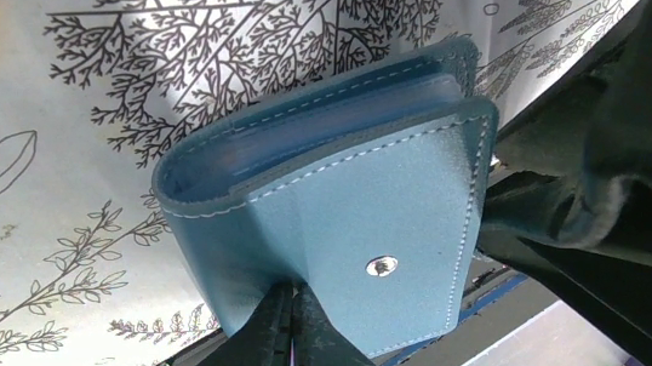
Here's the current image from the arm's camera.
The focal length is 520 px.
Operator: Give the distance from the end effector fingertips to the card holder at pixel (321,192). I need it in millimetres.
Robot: ~46 mm
